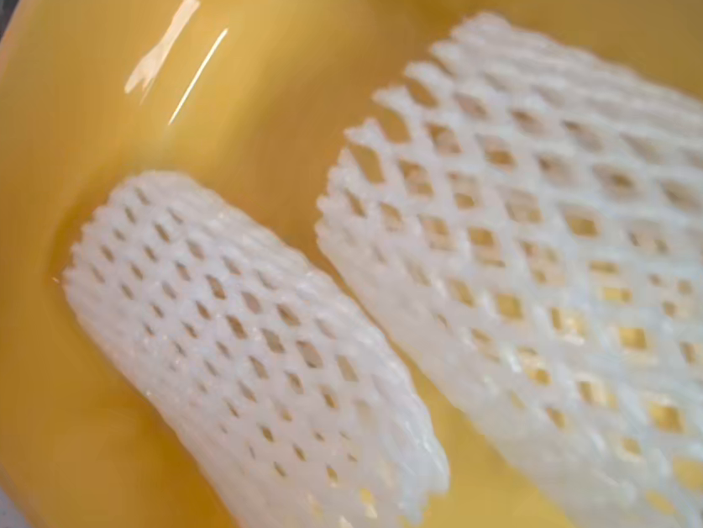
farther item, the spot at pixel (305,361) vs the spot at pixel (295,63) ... the spot at pixel (295,63)
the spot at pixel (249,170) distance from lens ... 18 centimetres
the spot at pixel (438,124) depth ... 11 centimetres
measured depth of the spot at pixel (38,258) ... 16 centimetres
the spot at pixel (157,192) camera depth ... 14 centimetres
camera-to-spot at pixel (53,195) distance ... 16 centimetres
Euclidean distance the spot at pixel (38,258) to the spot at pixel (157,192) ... 5 centimetres
